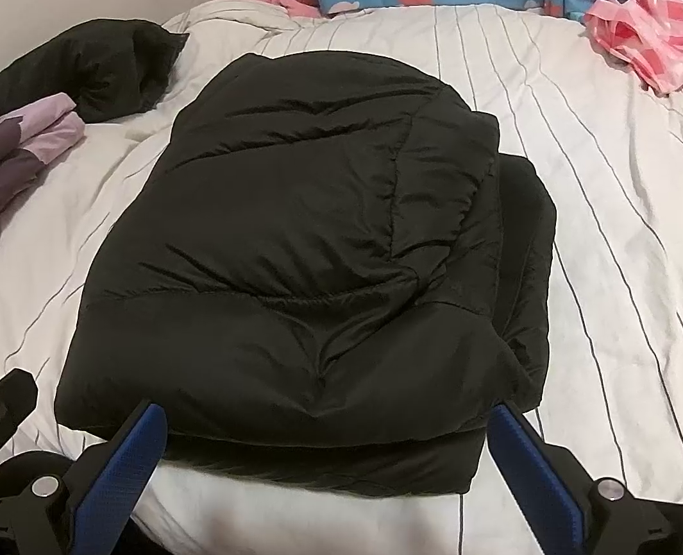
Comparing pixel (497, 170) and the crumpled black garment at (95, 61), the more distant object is the crumpled black garment at (95, 61).
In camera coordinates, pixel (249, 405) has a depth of 151 millimeters.
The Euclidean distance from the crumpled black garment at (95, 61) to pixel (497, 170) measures 626 millimeters.
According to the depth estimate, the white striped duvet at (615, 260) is 304 millimeters from the camera.
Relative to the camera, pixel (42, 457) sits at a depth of 224 millimeters.
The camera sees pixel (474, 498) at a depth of 198 millimeters.
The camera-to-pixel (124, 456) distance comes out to 77 millimeters.
